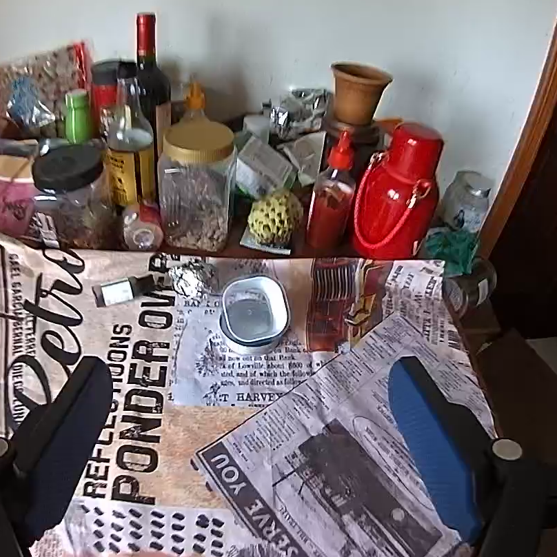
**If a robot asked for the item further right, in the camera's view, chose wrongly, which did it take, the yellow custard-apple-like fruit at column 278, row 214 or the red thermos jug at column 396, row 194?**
the yellow custard-apple-like fruit

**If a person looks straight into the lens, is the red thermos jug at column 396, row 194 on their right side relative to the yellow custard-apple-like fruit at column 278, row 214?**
no

